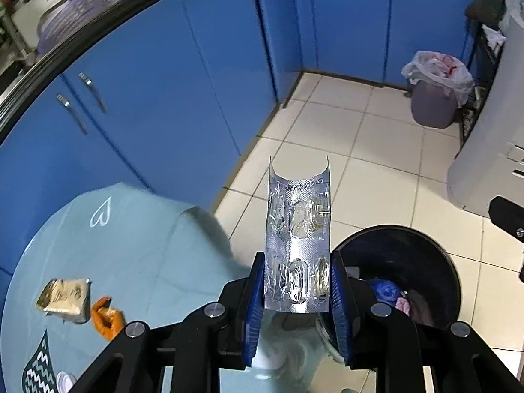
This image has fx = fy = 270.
Where along the depth axis is the round table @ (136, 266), counting from the camera?
A) 109.5 centimetres
B) 11.9 centimetres
C) 25.0 centimetres
D) 52.3 centimetres
-> C) 25.0 centimetres
In this image, which is closer: the orange wrapper or the bin?
A) the bin
B) the orange wrapper
-> B) the orange wrapper
How long is the silver blister pack, measured along its longest visible side?
A) 6.1 centimetres
B) 2.8 centimetres
-> A) 6.1 centimetres
For a two-finger grasp, how wide is the silver blister pack?
A) 2.8 centimetres
B) 8.3 centimetres
C) 4.8 centimetres
D) 14.3 centimetres
-> A) 2.8 centimetres
How far does the silver blister pack lie from the point of view of this shot?
A) 11.3 centimetres
B) 68.9 centimetres
C) 37.7 centimetres
D) 20.6 centimetres
-> A) 11.3 centimetres
